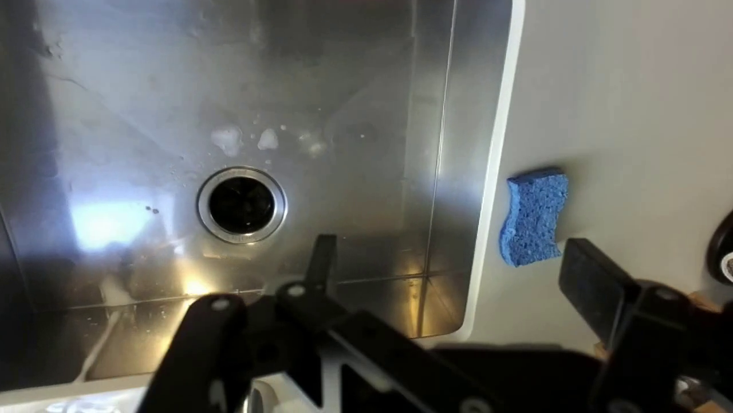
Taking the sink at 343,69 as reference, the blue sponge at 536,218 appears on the right side in the photo.
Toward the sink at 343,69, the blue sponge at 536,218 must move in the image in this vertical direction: up.
